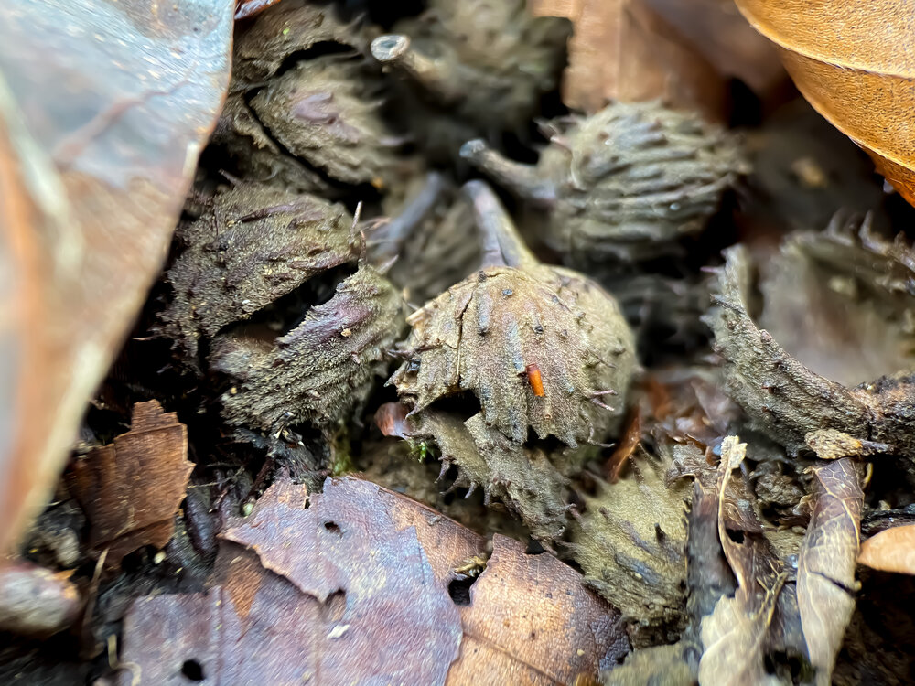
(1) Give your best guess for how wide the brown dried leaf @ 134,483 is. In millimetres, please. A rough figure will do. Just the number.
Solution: 9
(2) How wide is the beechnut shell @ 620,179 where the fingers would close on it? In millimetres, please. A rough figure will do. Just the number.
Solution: 16
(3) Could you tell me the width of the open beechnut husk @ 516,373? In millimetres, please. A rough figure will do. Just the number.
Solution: 21
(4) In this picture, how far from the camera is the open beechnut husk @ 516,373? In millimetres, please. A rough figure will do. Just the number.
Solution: 77
